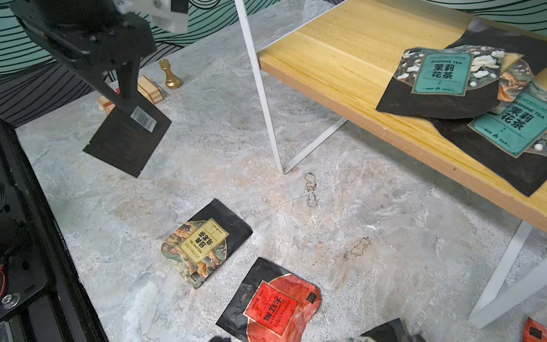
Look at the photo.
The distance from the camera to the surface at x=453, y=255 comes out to 277 millimeters.
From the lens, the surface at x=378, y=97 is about 206 millimeters away.
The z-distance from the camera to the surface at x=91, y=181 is 436 millimeters.
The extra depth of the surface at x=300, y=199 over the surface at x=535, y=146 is 206 millimeters.
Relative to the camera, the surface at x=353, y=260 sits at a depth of 297 millimeters.
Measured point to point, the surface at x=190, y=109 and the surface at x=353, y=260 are 370 millimeters apart.
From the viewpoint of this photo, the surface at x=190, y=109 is 508 millimeters away.
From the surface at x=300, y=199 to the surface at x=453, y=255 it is 192 millimeters.
